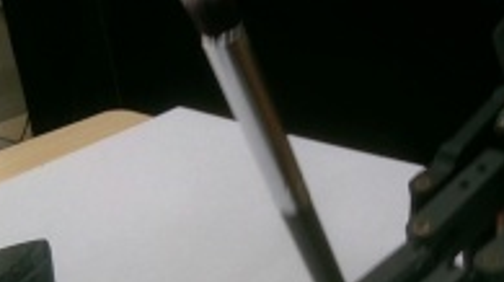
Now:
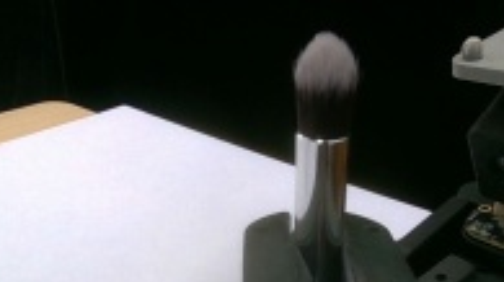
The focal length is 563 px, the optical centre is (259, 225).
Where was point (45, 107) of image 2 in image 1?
[104, 117]
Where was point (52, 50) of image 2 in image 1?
[104, 63]
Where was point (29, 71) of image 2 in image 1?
[85, 85]
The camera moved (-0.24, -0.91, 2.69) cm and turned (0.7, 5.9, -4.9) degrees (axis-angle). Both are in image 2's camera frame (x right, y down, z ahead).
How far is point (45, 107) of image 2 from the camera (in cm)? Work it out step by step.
Same point in image 1: (104, 117)
Lens distortion: small
Corrected for the turn = (104, 117) rotated by (-0.7, -5.9, 4.9) degrees = (50, 105)
Disparity in x = 50 - 45 = 5 px, too small to triangulate
Estimated depth ≈ 63.9 cm
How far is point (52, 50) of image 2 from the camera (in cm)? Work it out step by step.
Same point in image 1: (104, 63)
Lens distortion: small
Corrected for the turn = (104, 63) rotated by (-0.7, -5.9, 4.9) degrees = (55, 50)
Disparity in x = 55 - 52 = 3 px, too small to triangulate
Estimated depth ≈ 141.7 cm
